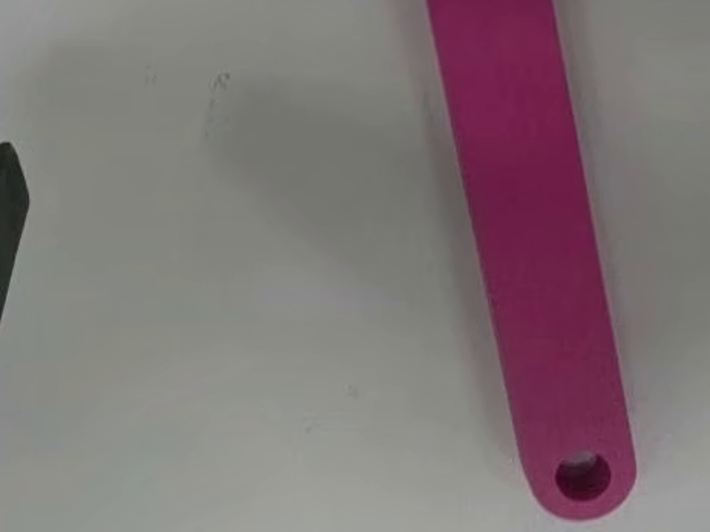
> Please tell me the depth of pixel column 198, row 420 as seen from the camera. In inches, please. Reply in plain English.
Pixel column 198, row 420 lies at roughly 6.6 in from the camera.
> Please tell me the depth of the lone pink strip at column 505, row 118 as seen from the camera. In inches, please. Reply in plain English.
The lone pink strip at column 505, row 118 lies at roughly 5.9 in from the camera.
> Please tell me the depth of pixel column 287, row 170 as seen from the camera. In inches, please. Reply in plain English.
Pixel column 287, row 170 lies at roughly 6.2 in from the camera.
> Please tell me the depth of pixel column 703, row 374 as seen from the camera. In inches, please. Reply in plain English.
Pixel column 703, row 374 lies at roughly 6.6 in from the camera.
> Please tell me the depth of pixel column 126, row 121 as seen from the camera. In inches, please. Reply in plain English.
Pixel column 126, row 121 lies at roughly 6.1 in from the camera.
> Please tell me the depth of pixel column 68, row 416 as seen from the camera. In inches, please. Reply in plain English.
Pixel column 68, row 416 lies at roughly 6.6 in from the camera.
